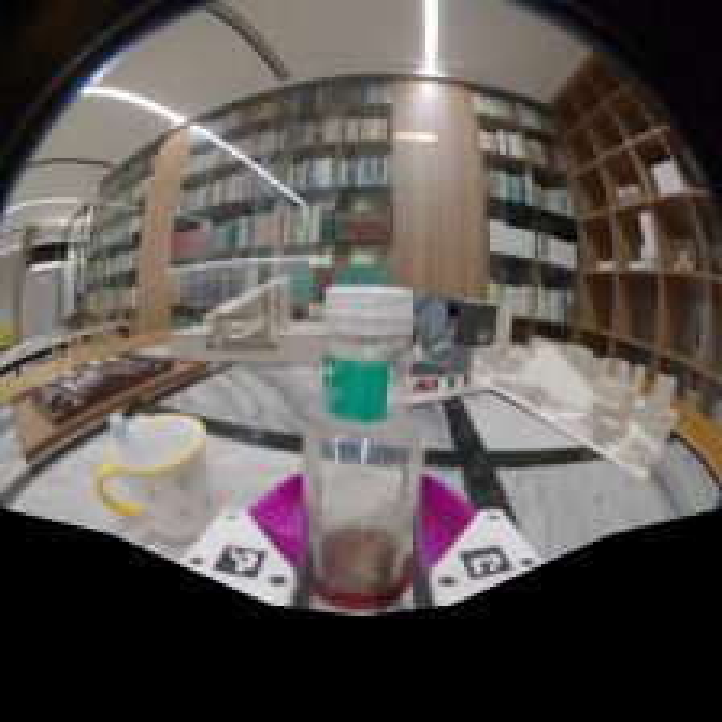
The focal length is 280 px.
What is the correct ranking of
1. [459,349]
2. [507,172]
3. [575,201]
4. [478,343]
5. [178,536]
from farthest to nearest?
1. [507,172]
2. [575,201]
3. [459,349]
4. [478,343]
5. [178,536]

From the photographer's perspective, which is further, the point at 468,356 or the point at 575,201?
the point at 575,201

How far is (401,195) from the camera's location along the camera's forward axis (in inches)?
76.16

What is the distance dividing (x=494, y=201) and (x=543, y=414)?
2149 millimetres

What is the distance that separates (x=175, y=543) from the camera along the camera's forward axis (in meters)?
0.16

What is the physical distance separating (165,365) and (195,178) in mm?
2761

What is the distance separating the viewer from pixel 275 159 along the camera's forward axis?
78.09 inches

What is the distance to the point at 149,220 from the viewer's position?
226.3cm

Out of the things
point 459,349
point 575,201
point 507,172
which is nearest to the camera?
point 459,349

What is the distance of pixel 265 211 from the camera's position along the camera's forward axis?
2.11 m

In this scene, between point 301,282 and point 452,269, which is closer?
point 452,269

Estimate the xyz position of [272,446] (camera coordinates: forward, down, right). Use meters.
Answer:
(0.348, 0.114, -0.118)

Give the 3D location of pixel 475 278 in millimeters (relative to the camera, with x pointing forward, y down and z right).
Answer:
(2001, -630, 883)

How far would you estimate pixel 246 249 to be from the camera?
2.21m

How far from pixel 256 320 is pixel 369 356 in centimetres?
78.5

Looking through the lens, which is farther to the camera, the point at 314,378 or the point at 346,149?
the point at 346,149

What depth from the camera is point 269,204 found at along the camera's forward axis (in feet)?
6.89

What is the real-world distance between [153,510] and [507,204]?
8.699 ft

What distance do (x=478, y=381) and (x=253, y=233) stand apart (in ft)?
7.49

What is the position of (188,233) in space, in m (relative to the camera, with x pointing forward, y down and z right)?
(2.248, -1.285, -1.760)

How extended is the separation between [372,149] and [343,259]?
105.6cm

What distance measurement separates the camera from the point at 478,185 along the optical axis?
5.938 feet

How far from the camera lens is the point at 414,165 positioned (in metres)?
1.86
